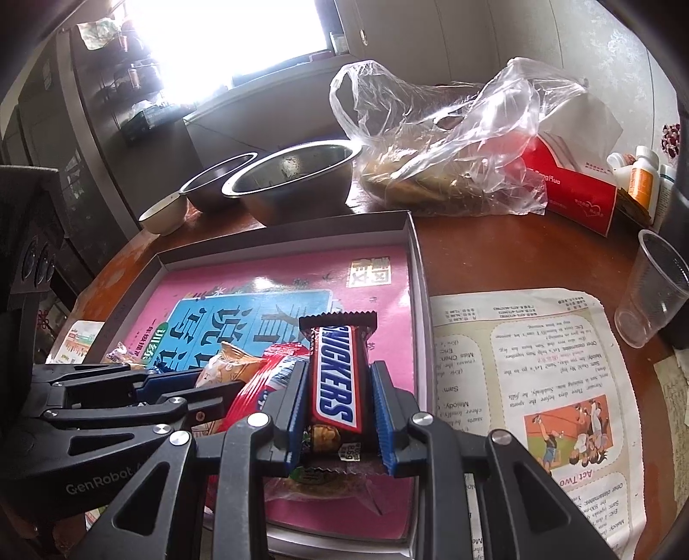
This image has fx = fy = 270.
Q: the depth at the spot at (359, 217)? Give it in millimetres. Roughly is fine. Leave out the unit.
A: 213
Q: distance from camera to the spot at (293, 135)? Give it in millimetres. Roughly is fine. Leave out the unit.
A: 1033
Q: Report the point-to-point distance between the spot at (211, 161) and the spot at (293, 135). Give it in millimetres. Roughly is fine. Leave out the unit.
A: 451
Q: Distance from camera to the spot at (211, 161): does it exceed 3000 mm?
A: No
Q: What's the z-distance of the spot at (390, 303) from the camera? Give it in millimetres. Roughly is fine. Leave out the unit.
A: 178
